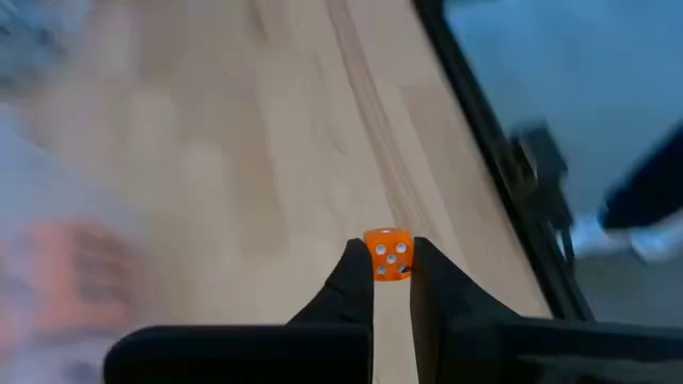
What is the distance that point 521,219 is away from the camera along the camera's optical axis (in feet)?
0.953

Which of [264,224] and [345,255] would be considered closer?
[345,255]

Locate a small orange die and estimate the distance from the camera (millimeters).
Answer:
[388, 254], 93 millimeters

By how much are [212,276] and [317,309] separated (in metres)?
0.251

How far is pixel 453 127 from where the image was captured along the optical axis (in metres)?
0.330

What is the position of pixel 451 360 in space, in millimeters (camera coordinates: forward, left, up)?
(52, -16, -25)

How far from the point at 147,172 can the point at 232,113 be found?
98 millimetres

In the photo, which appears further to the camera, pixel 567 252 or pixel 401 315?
pixel 567 252

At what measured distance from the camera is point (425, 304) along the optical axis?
0.067m

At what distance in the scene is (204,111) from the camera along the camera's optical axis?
0.350 meters

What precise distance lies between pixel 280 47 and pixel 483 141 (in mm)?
235

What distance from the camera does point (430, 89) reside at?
0.348 m

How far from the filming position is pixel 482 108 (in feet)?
1.078

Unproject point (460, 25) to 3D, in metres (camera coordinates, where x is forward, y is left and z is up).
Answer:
(0.387, -0.131, 0.194)

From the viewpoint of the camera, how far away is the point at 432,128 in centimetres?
33.1

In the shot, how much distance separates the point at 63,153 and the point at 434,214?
36.5 cm

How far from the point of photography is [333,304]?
6.7 centimetres

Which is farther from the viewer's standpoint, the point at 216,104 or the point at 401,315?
the point at 216,104
